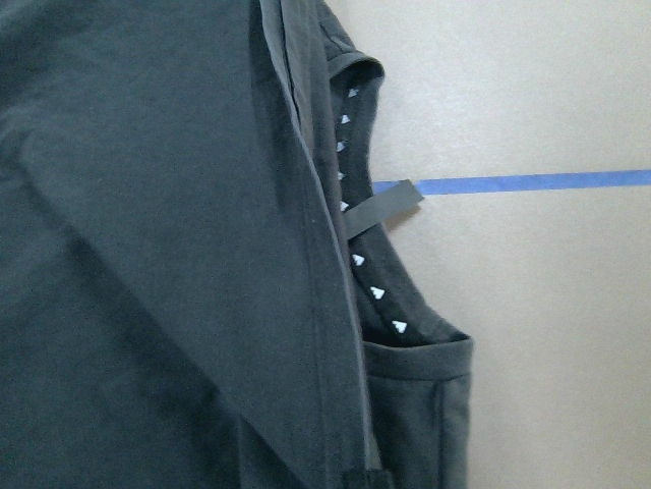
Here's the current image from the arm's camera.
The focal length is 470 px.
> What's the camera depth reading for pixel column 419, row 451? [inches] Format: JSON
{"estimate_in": 8.1}
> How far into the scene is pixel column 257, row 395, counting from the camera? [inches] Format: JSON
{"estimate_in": 7.9}
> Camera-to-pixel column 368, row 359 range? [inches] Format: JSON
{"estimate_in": 8.7}
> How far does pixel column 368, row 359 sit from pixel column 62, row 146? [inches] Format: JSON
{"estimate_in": 8.3}
